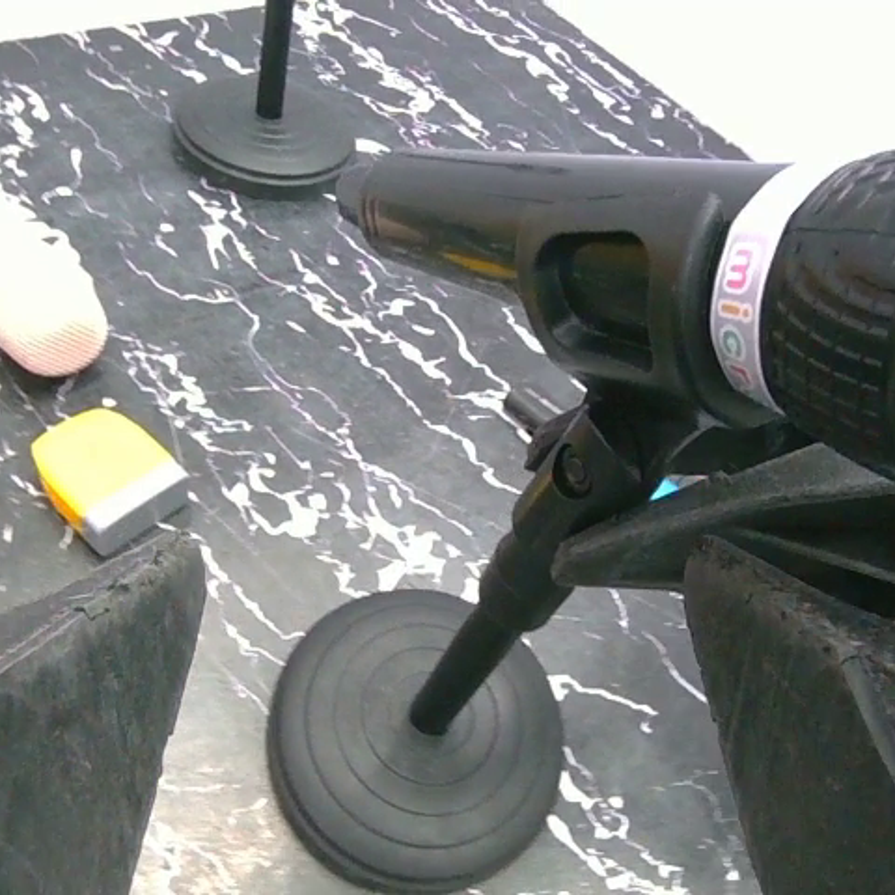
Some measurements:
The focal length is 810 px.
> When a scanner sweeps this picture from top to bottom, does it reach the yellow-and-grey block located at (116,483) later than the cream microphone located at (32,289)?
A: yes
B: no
A
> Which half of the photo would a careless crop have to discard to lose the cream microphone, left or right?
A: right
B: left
B
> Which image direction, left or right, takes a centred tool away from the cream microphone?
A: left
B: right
B
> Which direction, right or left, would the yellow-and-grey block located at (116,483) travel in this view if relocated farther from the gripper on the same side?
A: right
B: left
B
